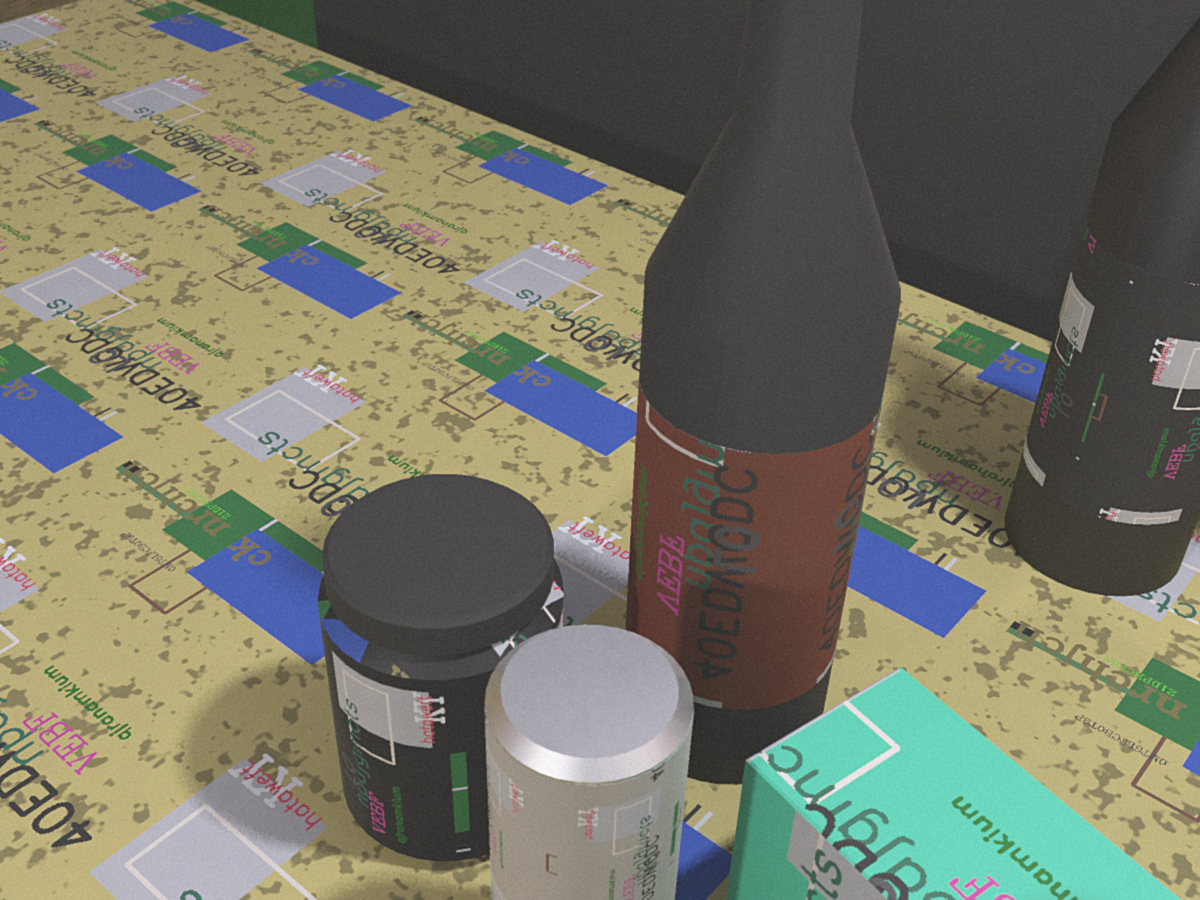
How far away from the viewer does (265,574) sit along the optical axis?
1.862 feet

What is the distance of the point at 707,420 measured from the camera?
0.395m

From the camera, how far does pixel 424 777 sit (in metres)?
0.426

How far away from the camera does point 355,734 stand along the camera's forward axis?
1.404ft

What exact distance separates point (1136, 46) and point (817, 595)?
0.526 m

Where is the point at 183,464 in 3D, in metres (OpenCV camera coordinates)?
(-0.191, 0.007, 0.624)

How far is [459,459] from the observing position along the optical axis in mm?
633

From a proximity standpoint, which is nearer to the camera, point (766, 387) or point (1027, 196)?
point (766, 387)

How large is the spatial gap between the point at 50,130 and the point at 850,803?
2.440 ft

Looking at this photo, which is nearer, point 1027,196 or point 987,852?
point 987,852

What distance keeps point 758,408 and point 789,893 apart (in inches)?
5.66

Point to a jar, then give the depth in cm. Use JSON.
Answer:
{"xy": [428, 649], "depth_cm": 39.5}

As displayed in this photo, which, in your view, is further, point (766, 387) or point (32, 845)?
point (32, 845)

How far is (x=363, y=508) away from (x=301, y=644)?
131 millimetres

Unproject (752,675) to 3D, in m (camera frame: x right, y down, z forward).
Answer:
(0.051, 0.075, 0.453)

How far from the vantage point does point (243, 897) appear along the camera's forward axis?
1.462ft

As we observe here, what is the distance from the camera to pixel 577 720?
1.098 feet

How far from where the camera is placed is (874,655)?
1.772 ft
